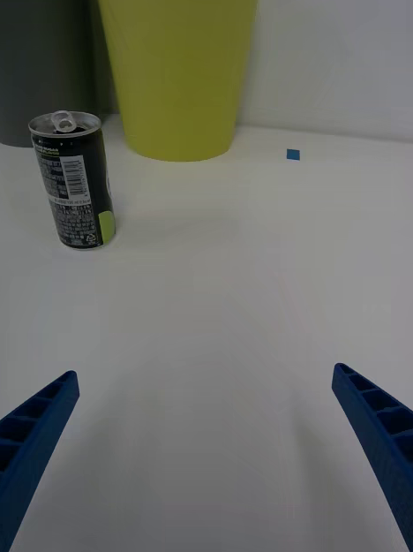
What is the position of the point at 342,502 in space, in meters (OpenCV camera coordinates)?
(0.067, 0.112, 0.169)

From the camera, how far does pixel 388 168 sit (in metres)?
0.49

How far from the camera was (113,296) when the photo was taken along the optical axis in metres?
0.27

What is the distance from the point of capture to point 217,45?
377 mm

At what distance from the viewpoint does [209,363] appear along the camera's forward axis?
0.744 ft

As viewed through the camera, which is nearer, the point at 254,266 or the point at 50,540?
the point at 50,540

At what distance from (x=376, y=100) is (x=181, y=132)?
0.33m

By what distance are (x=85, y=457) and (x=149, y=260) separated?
166 mm

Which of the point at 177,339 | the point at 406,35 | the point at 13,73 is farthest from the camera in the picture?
the point at 406,35

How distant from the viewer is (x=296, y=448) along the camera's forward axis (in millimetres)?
188

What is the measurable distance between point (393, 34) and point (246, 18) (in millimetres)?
242

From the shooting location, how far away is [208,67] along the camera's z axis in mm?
391

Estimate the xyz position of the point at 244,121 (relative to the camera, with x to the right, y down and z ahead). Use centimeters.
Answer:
(6.5, -26.2, 58.8)

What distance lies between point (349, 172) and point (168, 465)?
17.07 inches

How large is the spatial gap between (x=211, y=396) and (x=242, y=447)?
0.111 ft

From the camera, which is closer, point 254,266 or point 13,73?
point 254,266

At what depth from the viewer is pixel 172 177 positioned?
0.43 metres

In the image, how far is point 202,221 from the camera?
35.6 cm

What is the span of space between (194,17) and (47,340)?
0.34 meters

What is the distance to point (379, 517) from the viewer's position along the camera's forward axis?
0.17m

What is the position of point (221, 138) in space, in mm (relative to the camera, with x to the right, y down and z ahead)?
(21, -187, 473)

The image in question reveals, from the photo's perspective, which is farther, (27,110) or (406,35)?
(406,35)

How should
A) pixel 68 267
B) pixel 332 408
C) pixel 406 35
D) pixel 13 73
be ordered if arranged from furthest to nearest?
pixel 406 35 → pixel 13 73 → pixel 68 267 → pixel 332 408
